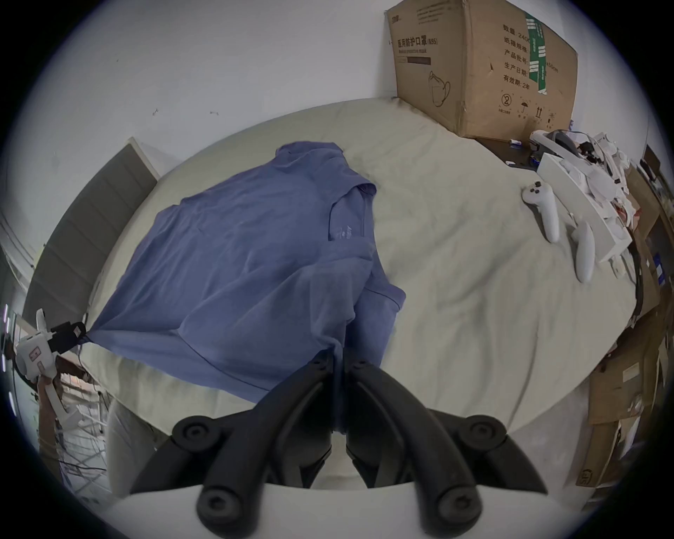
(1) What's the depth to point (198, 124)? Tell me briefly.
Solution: Around 27.9 inches.
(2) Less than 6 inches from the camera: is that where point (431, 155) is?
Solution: Nope
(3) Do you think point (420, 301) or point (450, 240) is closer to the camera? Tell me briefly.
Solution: The nearer one is point (420, 301).
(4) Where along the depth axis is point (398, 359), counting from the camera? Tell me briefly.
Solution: Roughly 6.8 inches.
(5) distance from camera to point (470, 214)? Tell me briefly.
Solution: Approximately 9.9 inches.
